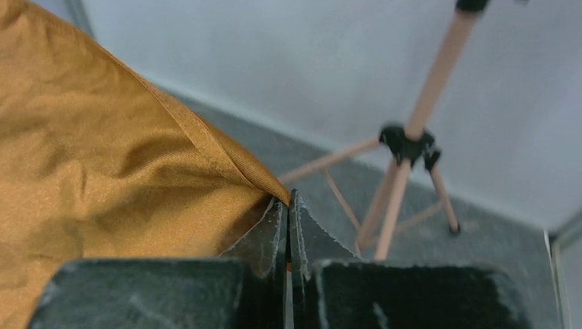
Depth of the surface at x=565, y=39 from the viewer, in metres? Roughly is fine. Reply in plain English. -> The z-distance from the camera to the surface at x=565, y=39 is 0.45 metres.
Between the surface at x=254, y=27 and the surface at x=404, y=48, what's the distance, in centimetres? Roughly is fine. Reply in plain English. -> Going straight from the surface at x=254, y=27 to the surface at x=404, y=48 covers 29 centimetres.
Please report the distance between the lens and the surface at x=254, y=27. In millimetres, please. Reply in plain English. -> The camera sees the surface at x=254, y=27 at a depth of 651 millimetres.
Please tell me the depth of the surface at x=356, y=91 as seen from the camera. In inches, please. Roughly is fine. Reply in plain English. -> Seen from the camera, the surface at x=356, y=91 lies at a depth of 25 inches.
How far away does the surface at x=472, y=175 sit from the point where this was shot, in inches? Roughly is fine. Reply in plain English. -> The surface at x=472, y=175 appears at a camera distance of 26 inches.
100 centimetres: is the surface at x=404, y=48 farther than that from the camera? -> no
